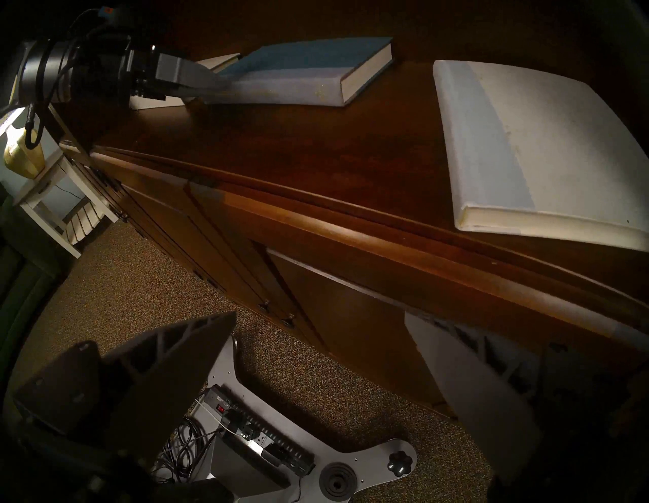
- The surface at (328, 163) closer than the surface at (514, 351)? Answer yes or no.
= no
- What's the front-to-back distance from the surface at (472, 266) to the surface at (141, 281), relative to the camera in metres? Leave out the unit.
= 1.071
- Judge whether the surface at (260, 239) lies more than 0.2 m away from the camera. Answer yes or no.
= yes
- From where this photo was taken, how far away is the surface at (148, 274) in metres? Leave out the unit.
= 1.217
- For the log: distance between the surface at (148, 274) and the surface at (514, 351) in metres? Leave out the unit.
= 1.507
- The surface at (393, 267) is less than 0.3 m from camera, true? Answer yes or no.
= yes
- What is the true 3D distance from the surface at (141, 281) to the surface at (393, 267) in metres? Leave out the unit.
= 1.442
